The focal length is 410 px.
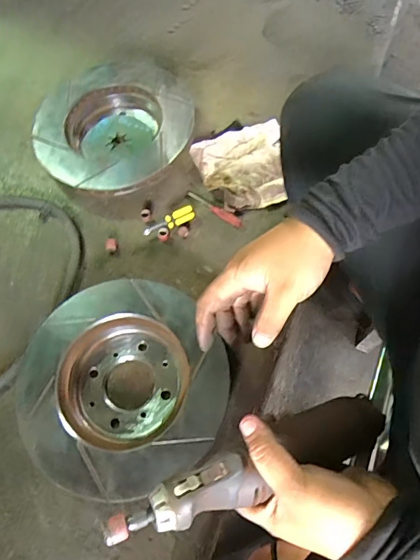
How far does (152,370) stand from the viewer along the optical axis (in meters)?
0.534

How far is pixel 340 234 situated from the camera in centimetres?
30.0

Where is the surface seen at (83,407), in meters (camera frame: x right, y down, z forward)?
(-0.160, 0.161, 0.517)

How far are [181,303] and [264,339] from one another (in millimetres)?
220

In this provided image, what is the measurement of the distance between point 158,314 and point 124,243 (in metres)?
0.155

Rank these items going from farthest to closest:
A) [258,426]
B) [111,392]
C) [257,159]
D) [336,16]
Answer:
1. [336,16]
2. [257,159]
3. [111,392]
4. [258,426]

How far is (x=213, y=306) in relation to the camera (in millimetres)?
327

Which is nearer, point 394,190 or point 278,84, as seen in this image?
point 394,190

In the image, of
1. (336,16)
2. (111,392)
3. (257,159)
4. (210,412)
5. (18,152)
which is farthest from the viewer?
(336,16)

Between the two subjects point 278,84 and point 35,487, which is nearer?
point 35,487

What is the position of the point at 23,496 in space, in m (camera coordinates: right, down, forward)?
(-0.220, 0.255, 0.482)

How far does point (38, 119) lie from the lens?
0.660m

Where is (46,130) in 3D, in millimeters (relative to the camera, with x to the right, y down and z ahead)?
(-262, -239, 654)

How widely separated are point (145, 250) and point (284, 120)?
275 millimetres

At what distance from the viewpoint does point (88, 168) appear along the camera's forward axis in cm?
61.1

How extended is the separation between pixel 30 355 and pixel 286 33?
733 millimetres

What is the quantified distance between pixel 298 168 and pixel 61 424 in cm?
40.2

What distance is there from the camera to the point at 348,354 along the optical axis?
2.490 feet

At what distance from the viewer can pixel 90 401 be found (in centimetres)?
52.0

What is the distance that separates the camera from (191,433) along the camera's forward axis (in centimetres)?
46.2

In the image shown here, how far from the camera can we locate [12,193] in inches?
26.18

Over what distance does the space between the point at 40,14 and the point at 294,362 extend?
84.4 cm

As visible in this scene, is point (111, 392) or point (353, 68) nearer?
point (111, 392)
